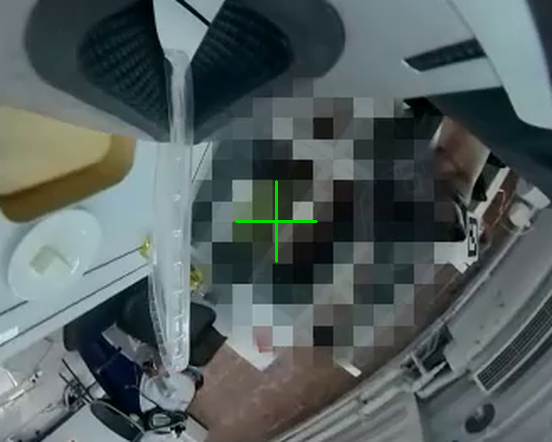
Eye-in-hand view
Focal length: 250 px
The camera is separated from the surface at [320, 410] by 2.65m.
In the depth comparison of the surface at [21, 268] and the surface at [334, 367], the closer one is the surface at [21, 268].
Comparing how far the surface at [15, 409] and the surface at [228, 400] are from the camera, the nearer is the surface at [15, 409].
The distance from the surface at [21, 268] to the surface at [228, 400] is 3.59m.
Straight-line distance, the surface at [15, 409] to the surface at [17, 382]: 0.65m.
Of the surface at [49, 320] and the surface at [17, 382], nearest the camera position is the surface at [49, 320].
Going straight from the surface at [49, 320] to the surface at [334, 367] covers 2.81m.
